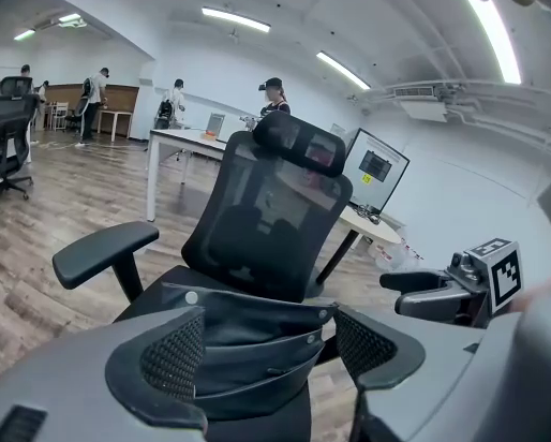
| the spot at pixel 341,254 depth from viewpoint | 50.6 in |
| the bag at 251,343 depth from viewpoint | 8.9 in |
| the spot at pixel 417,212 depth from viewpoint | 94.5 in |
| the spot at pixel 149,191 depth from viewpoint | 43.1 in |
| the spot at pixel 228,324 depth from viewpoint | 8.8 in |
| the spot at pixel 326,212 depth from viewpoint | 23.5 in |
